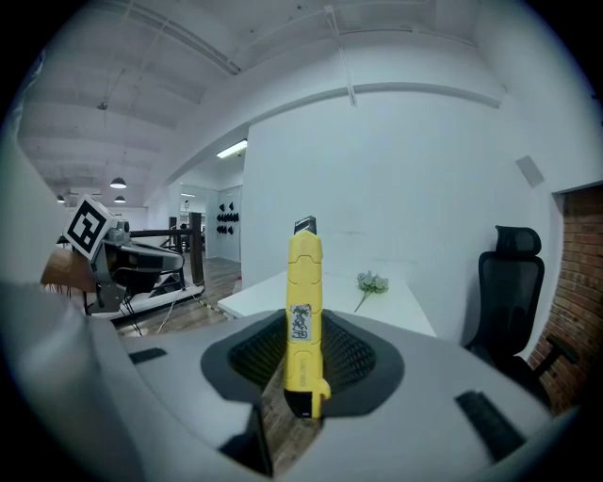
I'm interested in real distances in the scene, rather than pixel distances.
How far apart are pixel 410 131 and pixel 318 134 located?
639 millimetres

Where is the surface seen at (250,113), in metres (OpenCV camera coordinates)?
(-0.572, -1.353, 1.159)

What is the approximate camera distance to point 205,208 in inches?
168.29

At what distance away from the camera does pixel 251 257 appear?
1.256 m

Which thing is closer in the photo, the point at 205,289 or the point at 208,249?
the point at 205,289

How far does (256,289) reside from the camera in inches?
26.84

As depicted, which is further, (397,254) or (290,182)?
(290,182)

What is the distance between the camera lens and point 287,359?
9.1cm

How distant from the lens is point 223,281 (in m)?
2.695

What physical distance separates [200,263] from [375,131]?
2.706 metres

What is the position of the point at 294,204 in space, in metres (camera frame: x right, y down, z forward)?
(-0.072, -0.267, 1.036)

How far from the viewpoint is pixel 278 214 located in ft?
3.616

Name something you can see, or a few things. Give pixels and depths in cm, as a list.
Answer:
- knife (303,319): 9.9 cm

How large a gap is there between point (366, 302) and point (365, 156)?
855mm

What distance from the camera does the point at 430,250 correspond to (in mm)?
667

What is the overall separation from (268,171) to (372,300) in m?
1.199

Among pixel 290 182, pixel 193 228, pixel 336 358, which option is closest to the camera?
pixel 336 358

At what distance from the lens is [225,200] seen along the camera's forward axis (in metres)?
4.415
